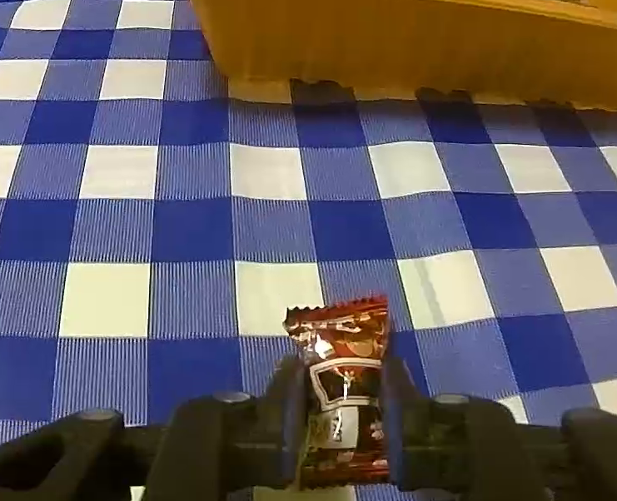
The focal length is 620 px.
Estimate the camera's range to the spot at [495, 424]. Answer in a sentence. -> I'd estimate 9.2cm.
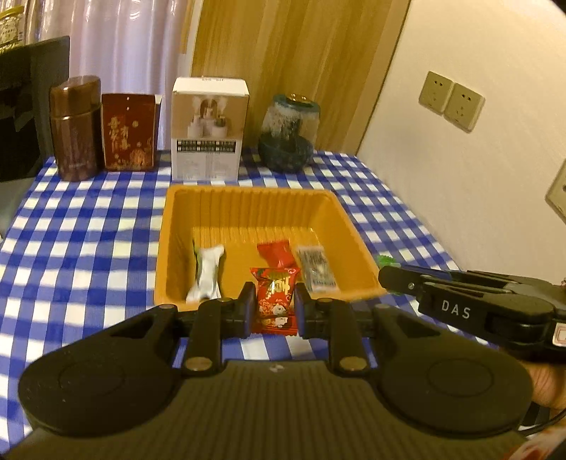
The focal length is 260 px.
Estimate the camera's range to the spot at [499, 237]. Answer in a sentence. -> I'd estimate 37.7cm.
